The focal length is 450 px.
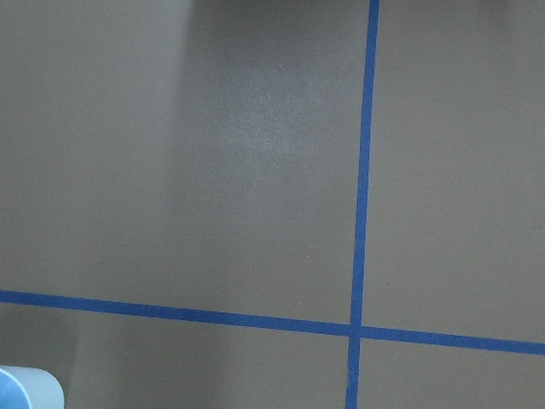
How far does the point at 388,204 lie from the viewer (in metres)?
0.417

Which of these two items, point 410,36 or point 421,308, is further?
point 410,36

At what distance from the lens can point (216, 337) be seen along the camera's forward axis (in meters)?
0.379

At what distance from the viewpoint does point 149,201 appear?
402 mm

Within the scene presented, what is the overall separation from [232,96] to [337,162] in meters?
0.119

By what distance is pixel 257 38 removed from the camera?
0.448 m

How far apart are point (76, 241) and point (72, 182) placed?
55 millimetres

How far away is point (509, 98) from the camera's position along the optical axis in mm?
452

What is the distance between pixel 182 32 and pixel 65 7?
0.394 ft

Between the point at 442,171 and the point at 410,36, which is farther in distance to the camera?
the point at 410,36

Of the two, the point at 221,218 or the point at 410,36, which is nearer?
the point at 221,218

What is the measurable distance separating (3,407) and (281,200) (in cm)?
28.9

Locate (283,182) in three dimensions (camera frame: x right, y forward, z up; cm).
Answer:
(1.0, 41.5, 2.0)

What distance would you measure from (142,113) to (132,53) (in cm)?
6.4

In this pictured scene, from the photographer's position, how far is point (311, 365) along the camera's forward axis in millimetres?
379

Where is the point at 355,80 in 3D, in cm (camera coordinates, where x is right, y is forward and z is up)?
(8.2, 44.5, 12.3)

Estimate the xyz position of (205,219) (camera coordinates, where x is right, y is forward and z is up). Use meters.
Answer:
(-0.060, 0.402, -0.014)

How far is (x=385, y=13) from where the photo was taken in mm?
465

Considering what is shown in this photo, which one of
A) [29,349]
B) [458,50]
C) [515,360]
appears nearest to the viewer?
[29,349]

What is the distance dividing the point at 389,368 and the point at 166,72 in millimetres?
341

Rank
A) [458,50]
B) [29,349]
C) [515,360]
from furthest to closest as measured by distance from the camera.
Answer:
[458,50], [515,360], [29,349]

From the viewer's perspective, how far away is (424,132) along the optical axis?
1.433 feet

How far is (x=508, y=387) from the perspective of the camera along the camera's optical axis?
0.387m
